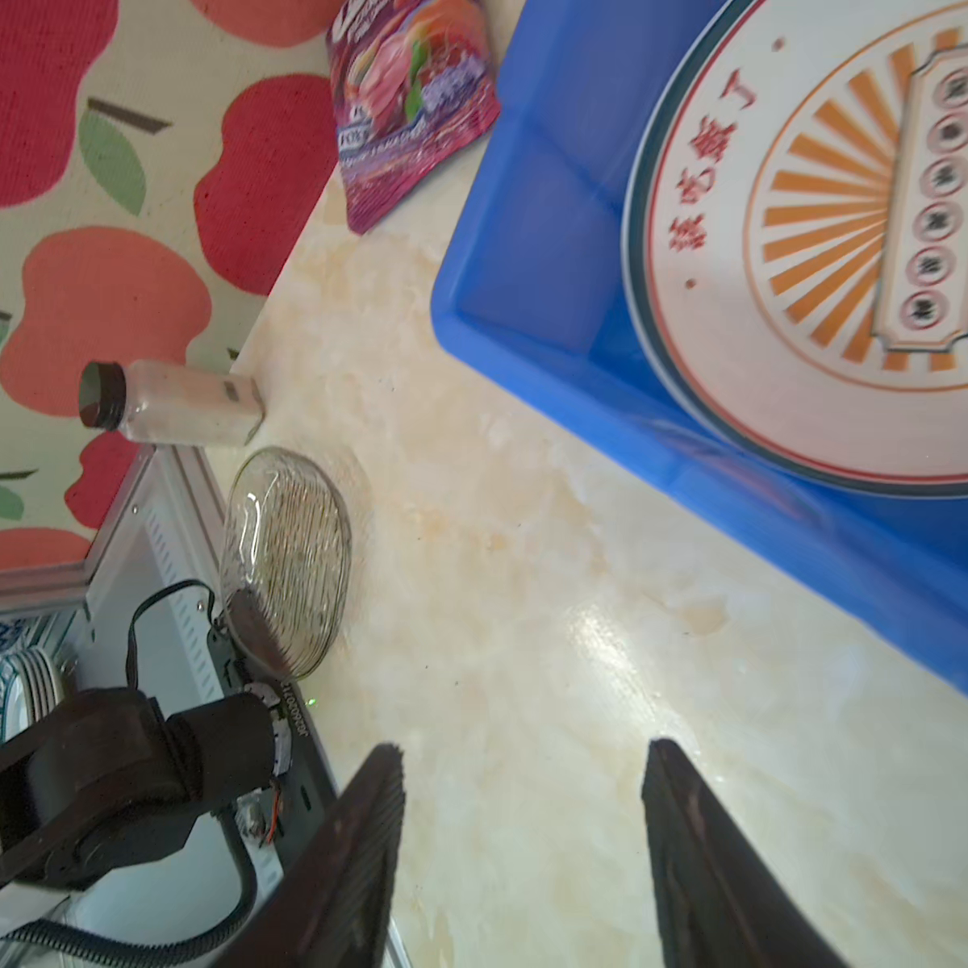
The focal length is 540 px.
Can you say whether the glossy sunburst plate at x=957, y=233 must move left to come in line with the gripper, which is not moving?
yep

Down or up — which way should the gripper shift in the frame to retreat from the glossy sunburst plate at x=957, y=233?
down

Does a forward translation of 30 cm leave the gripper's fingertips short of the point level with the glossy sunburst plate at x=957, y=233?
nope

